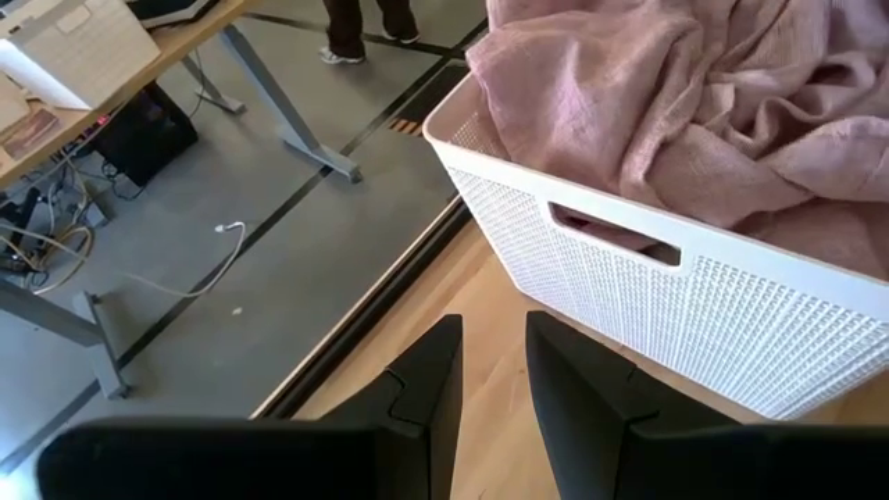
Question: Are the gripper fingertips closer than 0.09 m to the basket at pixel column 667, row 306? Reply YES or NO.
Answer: NO

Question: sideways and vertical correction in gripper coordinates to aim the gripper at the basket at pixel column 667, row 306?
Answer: right 0.128 m, then down 0.072 m

